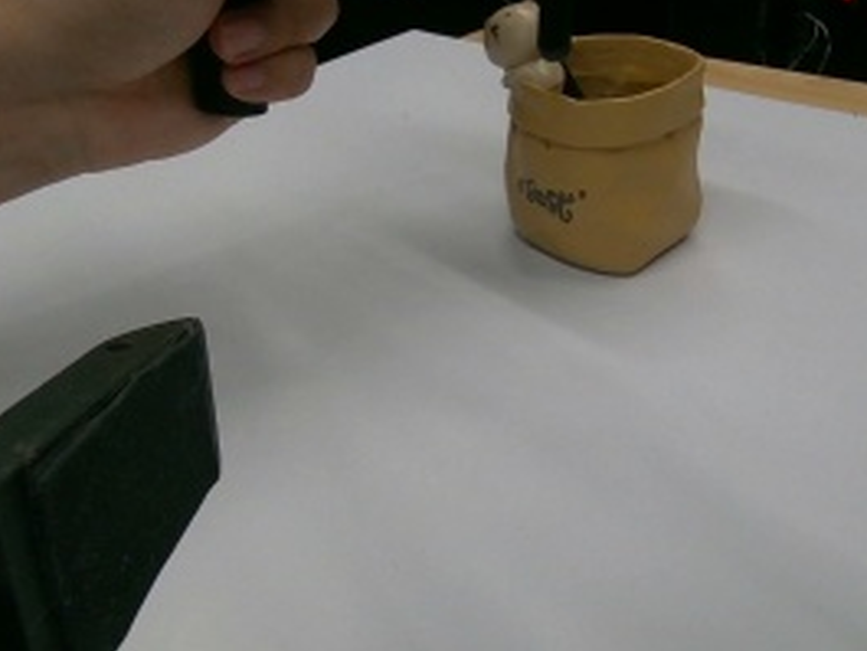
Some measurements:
(1) With fingers that open to 10 centimetres, is the small tan pot near 603,194 too wide for the gripper to close around it? Answer yes or no.
Solution: No
(2) the spot where the small white bear near 512,27 is: what camera-relative move (left/right, up/down, forward/back) gets the small tan pot near 603,194 there? Use cm.
Solution: Left 3.5 centimetres, then up 6.2 centimetres, then back 0.7 centimetres
